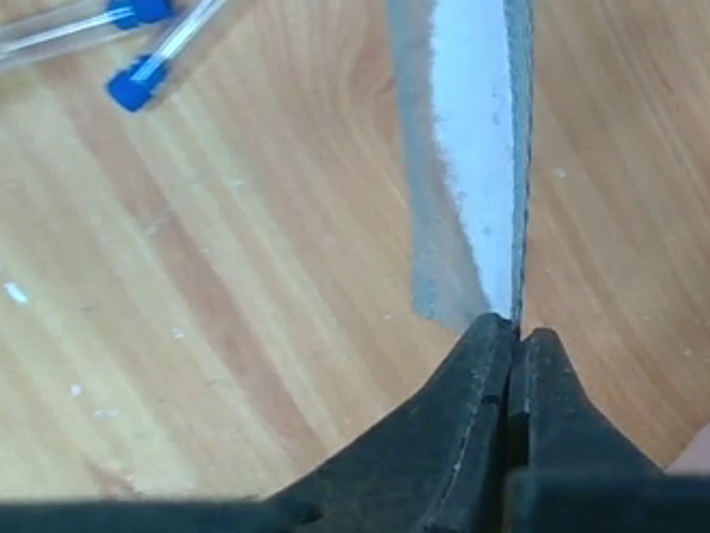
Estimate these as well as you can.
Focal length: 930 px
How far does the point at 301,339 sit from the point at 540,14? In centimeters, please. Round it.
Approximately 14 centimeters.
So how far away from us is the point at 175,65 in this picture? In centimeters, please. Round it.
I'd say 32 centimeters.
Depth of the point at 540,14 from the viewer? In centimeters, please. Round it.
The depth is 30 centimeters.
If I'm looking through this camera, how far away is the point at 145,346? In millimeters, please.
I'd say 340 millimeters.
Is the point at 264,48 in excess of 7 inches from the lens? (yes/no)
Yes.
